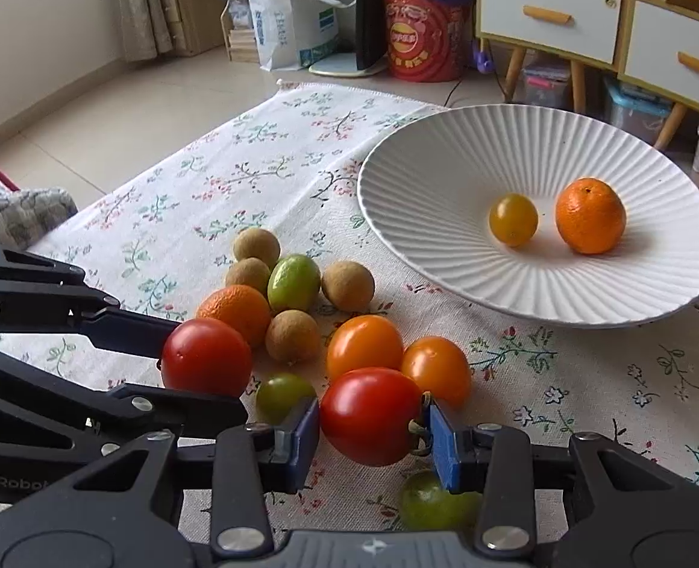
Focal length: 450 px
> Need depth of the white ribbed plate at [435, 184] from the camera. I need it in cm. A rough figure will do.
approximately 26 centimetres
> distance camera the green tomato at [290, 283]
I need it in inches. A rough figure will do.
approximately 9 inches
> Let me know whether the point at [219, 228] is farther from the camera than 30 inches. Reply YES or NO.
NO
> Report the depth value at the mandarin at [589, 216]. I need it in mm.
approximately 210 millimetres
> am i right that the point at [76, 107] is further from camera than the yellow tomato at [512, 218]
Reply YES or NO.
YES
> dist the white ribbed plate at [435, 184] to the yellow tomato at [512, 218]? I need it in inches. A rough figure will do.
approximately 2 inches
